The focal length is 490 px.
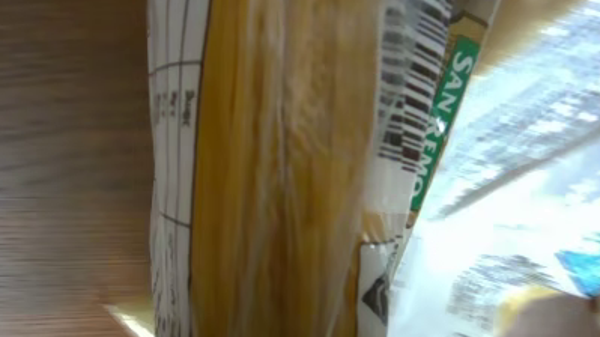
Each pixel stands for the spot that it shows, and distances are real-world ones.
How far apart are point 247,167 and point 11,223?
0.452 ft

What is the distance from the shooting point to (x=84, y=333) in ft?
0.598

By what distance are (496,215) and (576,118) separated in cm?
3.9

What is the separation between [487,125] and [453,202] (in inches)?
1.12

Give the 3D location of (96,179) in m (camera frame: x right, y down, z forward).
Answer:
(-0.066, 0.004, 0.156)

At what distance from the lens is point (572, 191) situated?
0.164 meters

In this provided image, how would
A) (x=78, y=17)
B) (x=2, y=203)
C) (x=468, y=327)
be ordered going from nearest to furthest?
(x=78, y=17), (x=2, y=203), (x=468, y=327)

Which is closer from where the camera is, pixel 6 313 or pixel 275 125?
pixel 275 125

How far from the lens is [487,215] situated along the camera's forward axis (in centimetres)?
17.0

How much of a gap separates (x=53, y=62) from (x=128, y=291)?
0.085m

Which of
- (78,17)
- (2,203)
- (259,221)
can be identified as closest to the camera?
(259,221)

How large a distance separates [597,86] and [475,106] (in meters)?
0.036

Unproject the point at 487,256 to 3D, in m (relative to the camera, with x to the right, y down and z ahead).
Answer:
(0.068, 0.032, 0.177)

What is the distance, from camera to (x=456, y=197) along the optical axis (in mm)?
167

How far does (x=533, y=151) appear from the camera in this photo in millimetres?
160

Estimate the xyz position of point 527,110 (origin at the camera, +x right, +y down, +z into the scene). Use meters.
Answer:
(0.069, -0.017, 0.154)

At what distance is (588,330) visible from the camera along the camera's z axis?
0.682 ft

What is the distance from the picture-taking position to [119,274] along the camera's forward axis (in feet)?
0.564

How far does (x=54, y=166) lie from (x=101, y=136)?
0.019m

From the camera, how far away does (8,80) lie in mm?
140

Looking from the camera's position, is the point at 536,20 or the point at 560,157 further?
the point at 560,157

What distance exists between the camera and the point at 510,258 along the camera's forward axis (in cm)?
17.5

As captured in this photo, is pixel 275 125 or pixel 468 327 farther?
pixel 468 327
